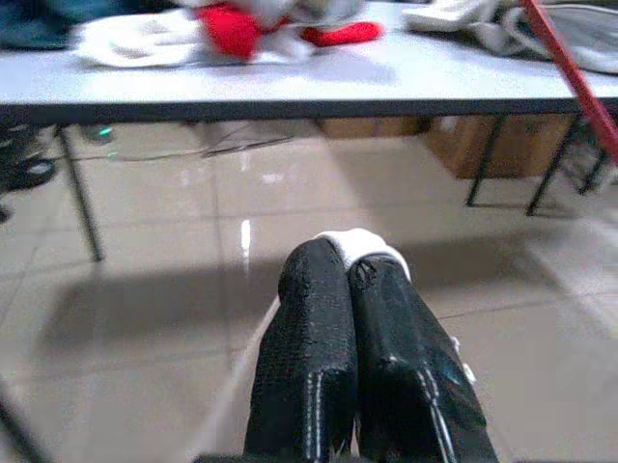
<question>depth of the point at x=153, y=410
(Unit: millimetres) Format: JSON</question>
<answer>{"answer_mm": 839}</answer>
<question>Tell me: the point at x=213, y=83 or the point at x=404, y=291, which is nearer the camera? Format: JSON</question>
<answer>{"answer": "point at x=404, y=291"}</answer>
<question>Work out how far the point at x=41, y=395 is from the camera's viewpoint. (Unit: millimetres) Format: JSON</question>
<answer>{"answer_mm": 839}</answer>
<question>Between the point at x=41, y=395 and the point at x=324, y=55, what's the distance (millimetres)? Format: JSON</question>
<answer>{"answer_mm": 894}</answer>
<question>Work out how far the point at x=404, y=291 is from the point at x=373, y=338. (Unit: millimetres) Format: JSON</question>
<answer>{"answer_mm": 12}</answer>
